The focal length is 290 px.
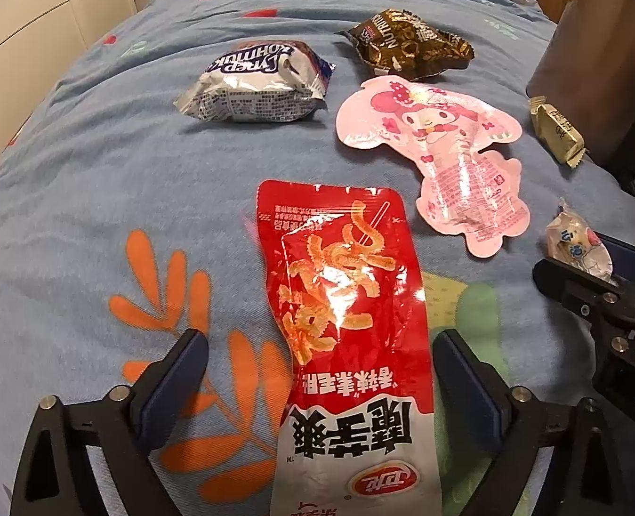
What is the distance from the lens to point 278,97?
133 mm

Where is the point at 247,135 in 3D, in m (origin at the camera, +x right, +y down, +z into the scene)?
(-0.037, -0.065, 0.140)

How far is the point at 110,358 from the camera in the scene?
93 millimetres

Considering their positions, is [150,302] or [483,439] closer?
[483,439]

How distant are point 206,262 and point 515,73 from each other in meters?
0.314

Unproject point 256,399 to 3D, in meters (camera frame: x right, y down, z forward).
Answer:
(-0.021, 0.048, 0.089)

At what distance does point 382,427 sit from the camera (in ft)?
0.270

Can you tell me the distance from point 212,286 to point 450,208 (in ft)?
0.336

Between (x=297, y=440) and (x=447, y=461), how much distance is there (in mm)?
54

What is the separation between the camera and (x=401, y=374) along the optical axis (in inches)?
3.54

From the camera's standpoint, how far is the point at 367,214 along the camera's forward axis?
0.115m

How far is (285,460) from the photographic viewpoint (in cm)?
7.9

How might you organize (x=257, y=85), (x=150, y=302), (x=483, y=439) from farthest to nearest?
(x=257, y=85) → (x=150, y=302) → (x=483, y=439)

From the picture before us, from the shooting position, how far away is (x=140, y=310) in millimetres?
101

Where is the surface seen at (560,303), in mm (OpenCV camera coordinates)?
(110, 22, 96)

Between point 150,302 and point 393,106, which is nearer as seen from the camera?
point 150,302

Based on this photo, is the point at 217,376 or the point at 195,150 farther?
the point at 195,150

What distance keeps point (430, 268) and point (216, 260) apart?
83 mm

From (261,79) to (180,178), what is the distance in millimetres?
67

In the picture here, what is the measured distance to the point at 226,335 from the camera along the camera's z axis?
0.098 m

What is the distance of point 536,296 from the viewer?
0.322 feet

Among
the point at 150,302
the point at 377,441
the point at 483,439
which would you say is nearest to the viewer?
the point at 483,439

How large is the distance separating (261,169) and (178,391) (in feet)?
0.327
